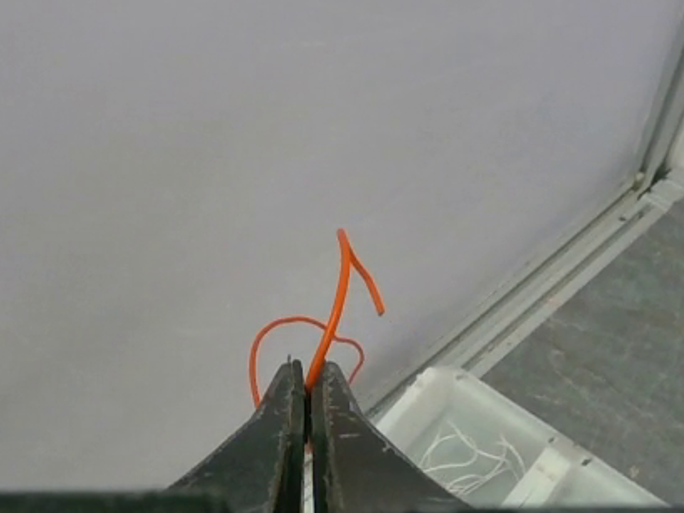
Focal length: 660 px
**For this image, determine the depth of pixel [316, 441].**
The depth is 0.102 m.

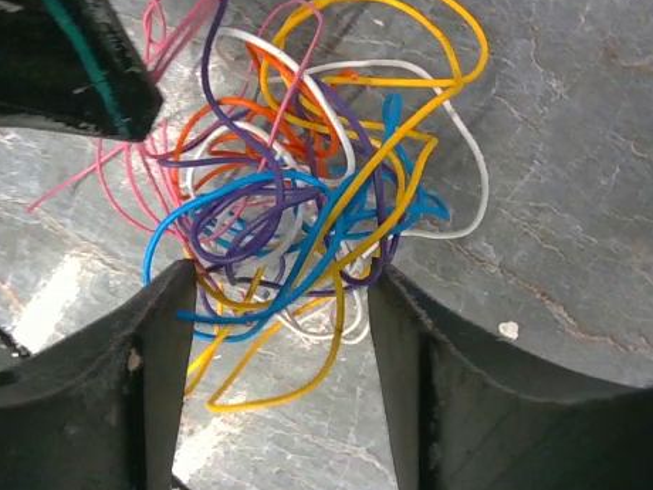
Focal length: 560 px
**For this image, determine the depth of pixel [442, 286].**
The depth is 0.197 m.

